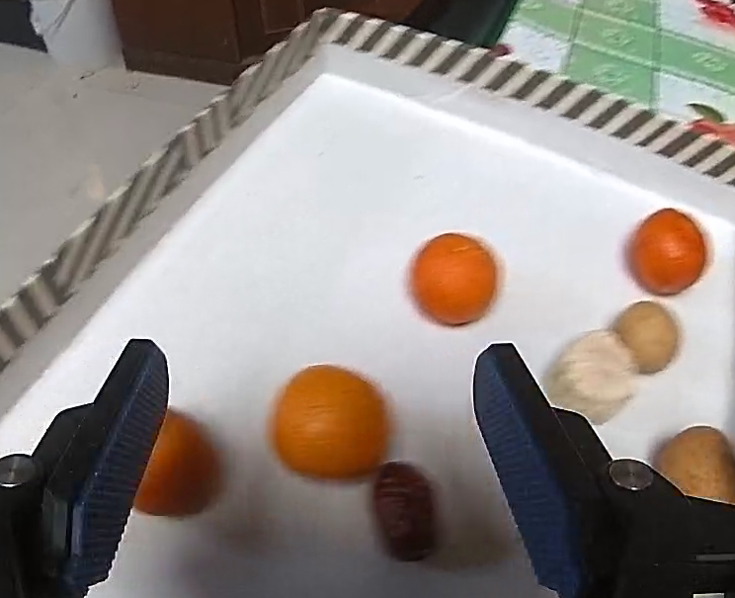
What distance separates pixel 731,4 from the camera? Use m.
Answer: 0.399 m
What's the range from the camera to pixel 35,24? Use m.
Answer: 1.519 m
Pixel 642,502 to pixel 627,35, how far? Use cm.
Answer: 37.1 cm
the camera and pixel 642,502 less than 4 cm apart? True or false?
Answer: false
